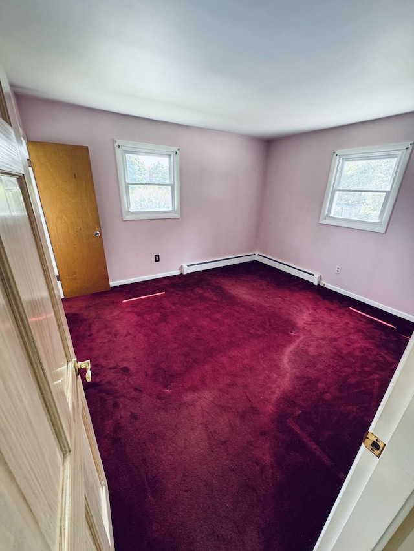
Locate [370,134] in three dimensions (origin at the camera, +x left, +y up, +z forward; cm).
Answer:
(-206, 178, 285)

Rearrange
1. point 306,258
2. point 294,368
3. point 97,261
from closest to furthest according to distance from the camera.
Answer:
point 294,368 → point 97,261 → point 306,258

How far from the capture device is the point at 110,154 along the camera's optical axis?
9.77ft

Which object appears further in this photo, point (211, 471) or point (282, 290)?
point (282, 290)

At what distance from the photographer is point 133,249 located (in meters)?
3.50

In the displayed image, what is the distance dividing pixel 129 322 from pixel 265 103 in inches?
109

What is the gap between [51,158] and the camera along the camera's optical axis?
2602 mm

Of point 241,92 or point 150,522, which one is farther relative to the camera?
point 241,92

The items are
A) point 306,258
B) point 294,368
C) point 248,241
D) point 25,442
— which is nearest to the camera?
point 25,442

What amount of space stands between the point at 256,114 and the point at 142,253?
242 cm

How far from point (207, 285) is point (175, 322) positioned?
1.15 metres

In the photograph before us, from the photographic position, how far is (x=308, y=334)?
253 cm

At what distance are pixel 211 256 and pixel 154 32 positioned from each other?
3229 mm

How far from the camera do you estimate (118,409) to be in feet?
5.43

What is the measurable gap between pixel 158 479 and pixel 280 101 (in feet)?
10.5

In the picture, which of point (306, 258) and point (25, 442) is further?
point (306, 258)

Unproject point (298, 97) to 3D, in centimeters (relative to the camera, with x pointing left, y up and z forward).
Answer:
(-86, 169, 214)

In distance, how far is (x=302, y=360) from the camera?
2.16 metres

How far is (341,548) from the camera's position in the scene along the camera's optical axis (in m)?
0.70

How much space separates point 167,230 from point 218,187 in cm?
121

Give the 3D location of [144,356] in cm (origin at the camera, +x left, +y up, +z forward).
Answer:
(59, -76, 214)

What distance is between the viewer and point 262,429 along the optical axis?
154 centimetres

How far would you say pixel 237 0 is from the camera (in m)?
1.08
